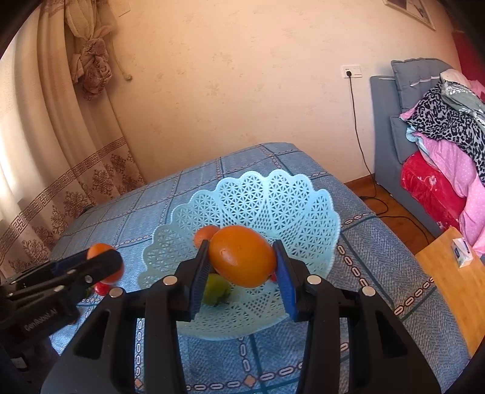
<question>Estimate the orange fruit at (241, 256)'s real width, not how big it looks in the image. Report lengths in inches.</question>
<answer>1.6in</answer>
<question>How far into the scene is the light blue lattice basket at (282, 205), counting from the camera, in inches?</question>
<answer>9.2in</answer>
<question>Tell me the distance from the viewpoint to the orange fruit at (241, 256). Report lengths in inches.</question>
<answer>3.9in</answer>
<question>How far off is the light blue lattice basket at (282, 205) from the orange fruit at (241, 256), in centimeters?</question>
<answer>14.5cm</answer>
